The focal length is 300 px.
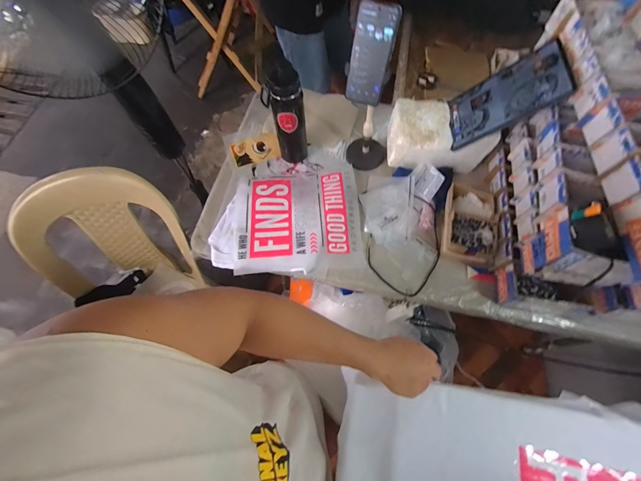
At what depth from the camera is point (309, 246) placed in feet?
2.39

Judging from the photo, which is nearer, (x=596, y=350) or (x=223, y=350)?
(x=223, y=350)

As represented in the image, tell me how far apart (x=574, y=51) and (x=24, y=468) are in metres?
0.93

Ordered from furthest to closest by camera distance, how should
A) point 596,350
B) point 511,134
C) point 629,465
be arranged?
point 596,350 > point 511,134 > point 629,465

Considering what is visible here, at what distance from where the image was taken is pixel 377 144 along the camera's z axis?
2.869 feet

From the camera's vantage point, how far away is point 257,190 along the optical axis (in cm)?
81.9

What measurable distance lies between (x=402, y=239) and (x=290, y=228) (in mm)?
286

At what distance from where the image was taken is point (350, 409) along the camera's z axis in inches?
20.15

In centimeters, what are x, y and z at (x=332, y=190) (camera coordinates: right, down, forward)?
(3.4, -13.7, 81.1)

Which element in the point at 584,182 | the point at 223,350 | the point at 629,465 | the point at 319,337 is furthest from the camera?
the point at 584,182

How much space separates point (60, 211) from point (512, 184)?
47.39 inches

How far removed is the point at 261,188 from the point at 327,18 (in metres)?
0.99

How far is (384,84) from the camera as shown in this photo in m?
0.61

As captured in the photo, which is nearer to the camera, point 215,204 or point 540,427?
point 540,427

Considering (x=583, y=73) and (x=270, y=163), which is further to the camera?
(x=270, y=163)

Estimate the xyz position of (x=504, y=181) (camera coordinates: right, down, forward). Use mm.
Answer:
(465, -151, 758)

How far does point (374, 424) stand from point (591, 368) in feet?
3.23

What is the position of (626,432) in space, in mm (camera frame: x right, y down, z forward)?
(479, 300, 469)

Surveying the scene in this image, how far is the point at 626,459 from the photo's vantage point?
0.46m

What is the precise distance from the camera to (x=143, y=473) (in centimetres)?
15.7

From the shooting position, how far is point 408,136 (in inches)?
29.49

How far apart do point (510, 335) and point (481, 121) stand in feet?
3.49

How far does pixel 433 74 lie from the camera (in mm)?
1018
